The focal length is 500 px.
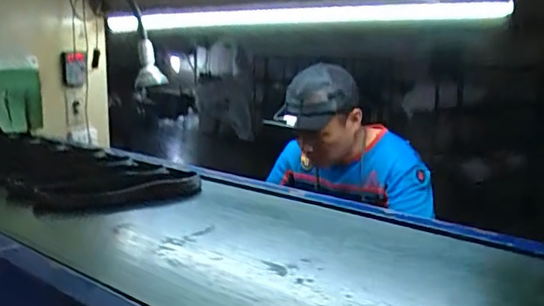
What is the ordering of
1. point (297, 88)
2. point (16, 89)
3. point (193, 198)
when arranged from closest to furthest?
point (193, 198)
point (297, 88)
point (16, 89)

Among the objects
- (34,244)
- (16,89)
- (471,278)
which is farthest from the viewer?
(16,89)

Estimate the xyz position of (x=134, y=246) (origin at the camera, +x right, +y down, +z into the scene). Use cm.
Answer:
(-18.3, 12.4, 67.2)

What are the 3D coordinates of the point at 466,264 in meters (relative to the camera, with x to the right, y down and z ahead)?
(0.239, 0.136, 0.620)

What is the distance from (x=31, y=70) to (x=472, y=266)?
1.249 m

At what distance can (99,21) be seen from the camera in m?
1.519

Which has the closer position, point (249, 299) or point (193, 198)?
point (249, 299)

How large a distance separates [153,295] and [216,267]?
89 mm

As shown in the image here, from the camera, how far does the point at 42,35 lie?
1.427 m

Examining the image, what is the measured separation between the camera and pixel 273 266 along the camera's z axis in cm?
60.4

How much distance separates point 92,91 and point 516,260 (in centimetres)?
126.9

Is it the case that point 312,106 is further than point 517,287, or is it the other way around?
point 312,106

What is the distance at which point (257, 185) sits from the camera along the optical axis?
93.7 centimetres

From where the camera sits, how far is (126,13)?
129.4 cm

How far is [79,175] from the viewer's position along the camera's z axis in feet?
3.470

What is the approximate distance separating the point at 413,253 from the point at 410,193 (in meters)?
0.622

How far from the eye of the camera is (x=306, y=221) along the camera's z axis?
0.752 metres

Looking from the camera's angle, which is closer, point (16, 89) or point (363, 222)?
point (363, 222)

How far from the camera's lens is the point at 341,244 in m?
0.676

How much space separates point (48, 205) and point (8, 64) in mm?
678

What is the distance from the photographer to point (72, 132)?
4.916 ft

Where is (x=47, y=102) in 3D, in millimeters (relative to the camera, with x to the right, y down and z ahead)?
(-667, -150, 1500)

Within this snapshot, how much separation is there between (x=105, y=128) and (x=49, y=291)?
1.110m
